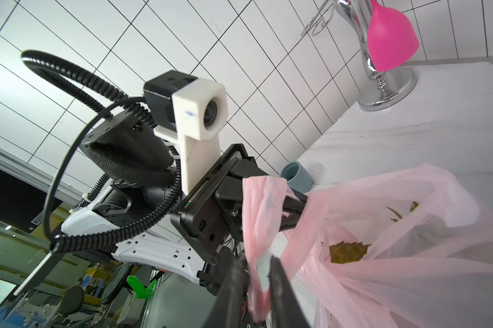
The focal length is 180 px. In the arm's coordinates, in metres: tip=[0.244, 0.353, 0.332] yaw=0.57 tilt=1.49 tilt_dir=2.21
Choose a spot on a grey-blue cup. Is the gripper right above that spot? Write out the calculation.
Grey-blue cup: at (298, 178)
Going straight down, the gripper lands at: (256, 268)
Error right in the picture ~ -0.048 m, ignoring height (the point only appears right of the landing spot because of the viewpoint)
Error up in the picture ~ 0.359 m
Picture right, in the arm's axes = (cos(yaw), sin(yaw)) = (cos(0.57), sin(0.57)) = (0.842, 0.540)
Picture up, in the arm's axes = (-sin(yaw), cos(yaw)) = (-0.540, 0.842)
Move = error right * picture right + error up * picture up = -0.048 * (0.842, 0.540) + 0.359 * (-0.540, 0.842) = (-0.234, 0.276) m
New position = tip + move = (0.244, 0.353) + (-0.234, 0.276) = (0.010, 0.629) m
Length of the move = sqrt((-0.234)**2 + 0.276**2) = 0.362 m
Lined up (within 0.02 m)? 0.362 >= 0.02, so no
